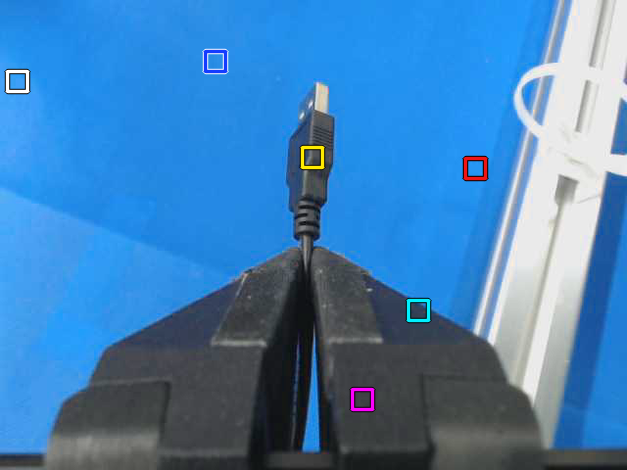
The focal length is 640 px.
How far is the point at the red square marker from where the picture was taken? 0.279 m.
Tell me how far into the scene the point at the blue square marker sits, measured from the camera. 0.290 m.
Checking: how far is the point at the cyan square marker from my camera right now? 0.108 m.
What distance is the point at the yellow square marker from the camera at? 0.142 m.
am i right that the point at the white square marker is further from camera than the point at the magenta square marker Yes.
